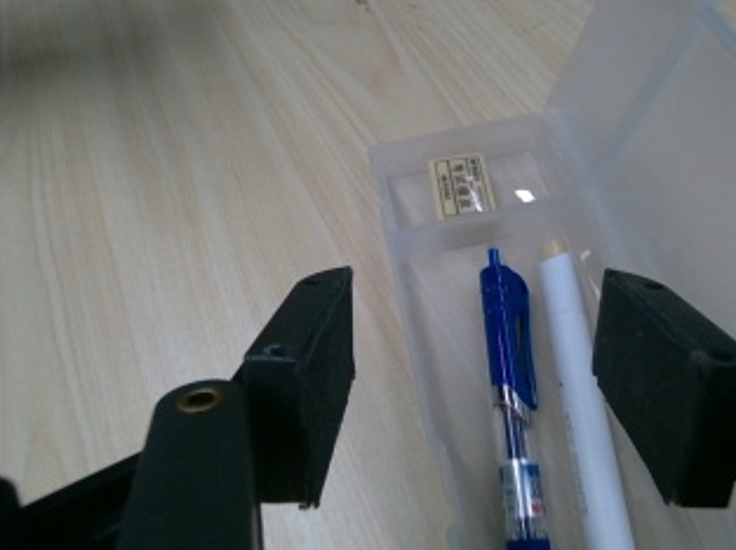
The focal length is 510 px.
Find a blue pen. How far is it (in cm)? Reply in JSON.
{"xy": [509, 339], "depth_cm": 16.7}
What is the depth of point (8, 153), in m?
0.241
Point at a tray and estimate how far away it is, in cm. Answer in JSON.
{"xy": [473, 374], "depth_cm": 17.3}
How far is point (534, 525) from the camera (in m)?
0.138
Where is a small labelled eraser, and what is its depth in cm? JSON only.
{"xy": [462, 184], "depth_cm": 19.8}
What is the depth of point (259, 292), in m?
0.194
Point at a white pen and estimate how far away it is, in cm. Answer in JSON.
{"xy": [572, 349], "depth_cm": 16.2}
